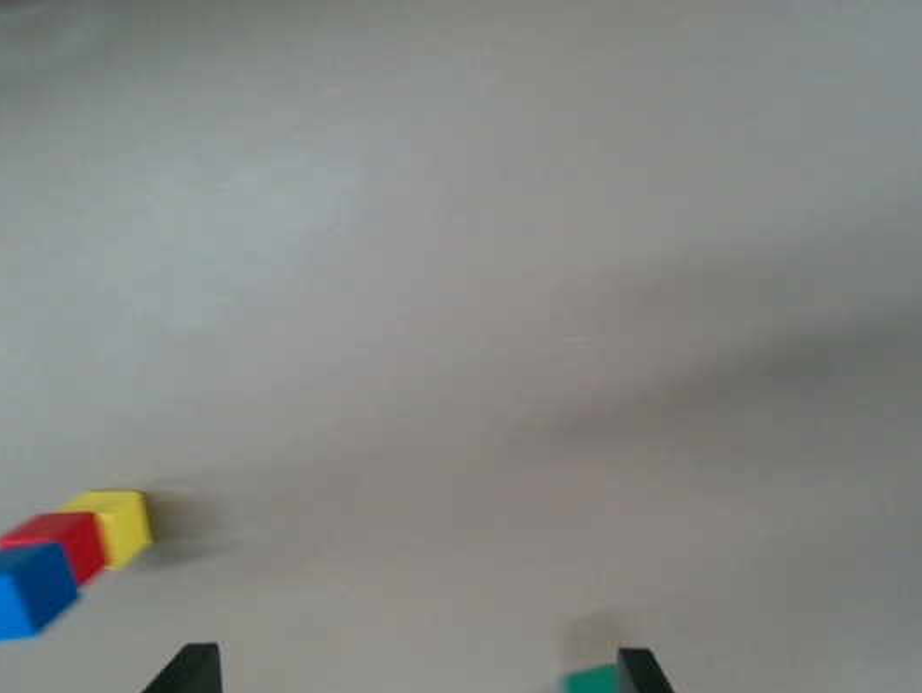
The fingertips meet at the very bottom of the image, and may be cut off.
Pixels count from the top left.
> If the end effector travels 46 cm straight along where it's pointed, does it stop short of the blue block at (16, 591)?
Nope.
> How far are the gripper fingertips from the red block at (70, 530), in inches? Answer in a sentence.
From the end effector fingertips to the red block at (70, 530) it is 16.9 in.
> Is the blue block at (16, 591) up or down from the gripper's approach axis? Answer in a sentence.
In gripper coordinates, the vertical direction toward the blue block at (16, 591) is down.
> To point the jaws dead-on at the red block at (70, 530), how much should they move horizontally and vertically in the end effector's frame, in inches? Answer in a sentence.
To line the gripper up with the red block at (70, 530) in its own frame, it should move 11.0 in to the left and 2.3 in down.
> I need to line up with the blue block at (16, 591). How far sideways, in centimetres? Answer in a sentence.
I need to move sideways to line up with the blue block at (16, 591), and the move is 27.7 cm to the left.
